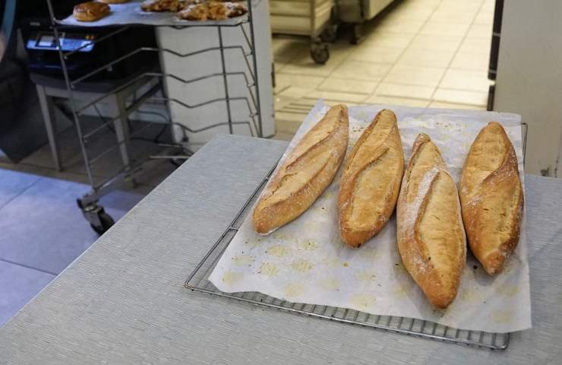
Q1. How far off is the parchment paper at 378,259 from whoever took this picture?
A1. 45.8 inches

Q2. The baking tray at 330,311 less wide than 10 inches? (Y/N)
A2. N

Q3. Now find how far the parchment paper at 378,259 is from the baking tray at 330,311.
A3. 4.2 inches

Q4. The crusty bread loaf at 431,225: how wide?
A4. 3.4 inches

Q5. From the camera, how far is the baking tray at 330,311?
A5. 43.6 inches

